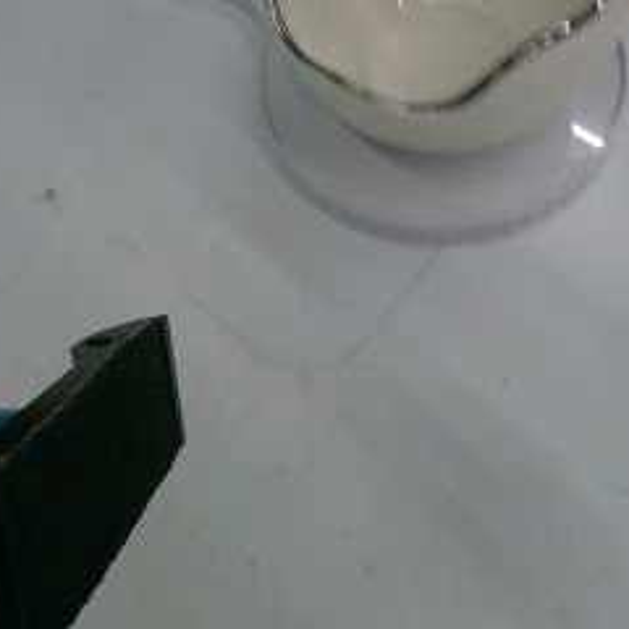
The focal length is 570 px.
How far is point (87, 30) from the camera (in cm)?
29.5
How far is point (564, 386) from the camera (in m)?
0.23
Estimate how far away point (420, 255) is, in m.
0.25
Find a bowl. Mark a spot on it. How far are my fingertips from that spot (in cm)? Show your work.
Where the fingertips would meet: at (432, 347), depth ~ 11.2 cm
Bowl: at (444, 74), depth ~ 25.8 cm
Forward = object depth - fingertip depth = 25.8 - 11.2 = 14.6 cm
Right of the fingertips ~ 1.7 cm
Down from the fingertips ~ -11.5 cm
Straight-line distance = sqrt(forward**2 + right**2 + down**2) = sqrt(14.6**2 + 1.7**2 + (-11.5)**2) = 18.7 cm
